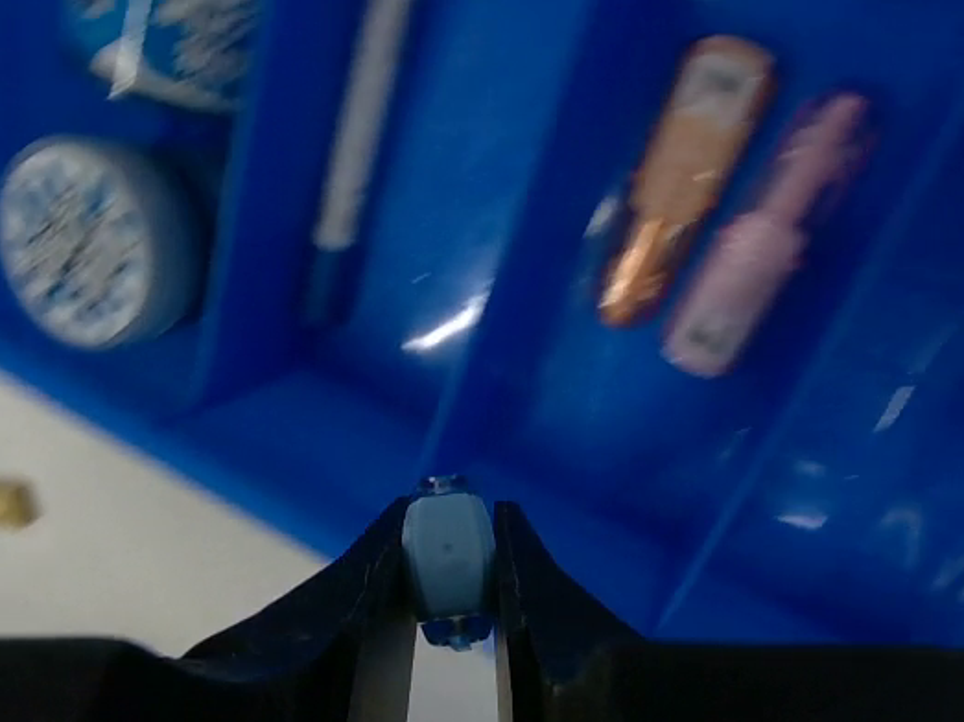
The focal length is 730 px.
Operator: How far forward along the gripper's pointing direction does the blue tray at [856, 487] sit relative to the gripper's fingertips?
Robot: 5.2 centimeters
Operator: Left or right: which way must the jaws travel to line up with the blue tray?
Robot: Right
